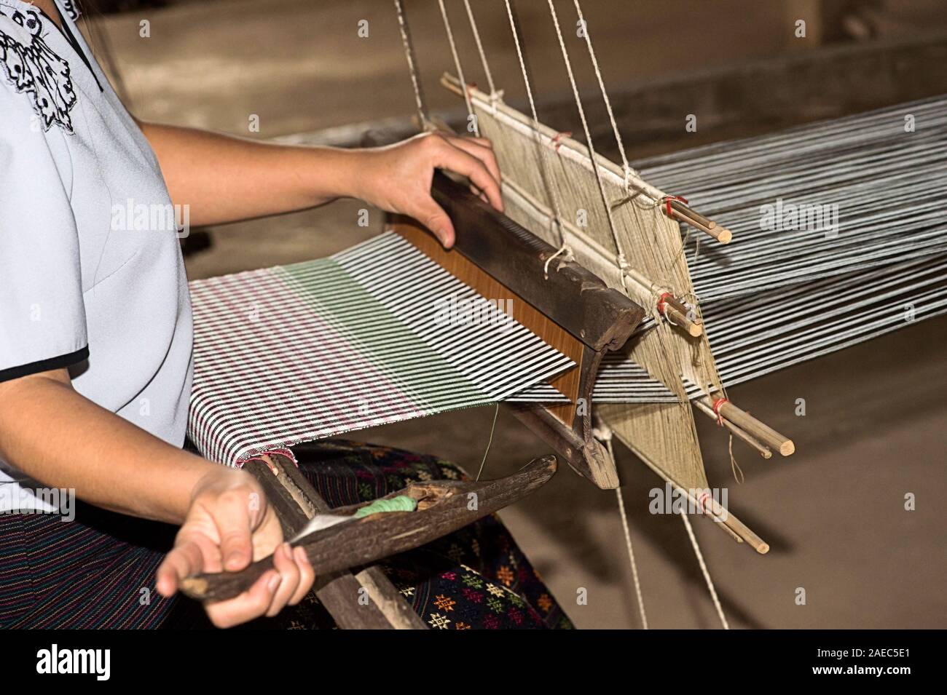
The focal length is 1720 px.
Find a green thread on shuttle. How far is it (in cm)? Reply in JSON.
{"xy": [388, 506], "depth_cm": 185.3}
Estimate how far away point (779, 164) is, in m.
2.76
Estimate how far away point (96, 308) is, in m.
1.99
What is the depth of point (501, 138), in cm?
257.5
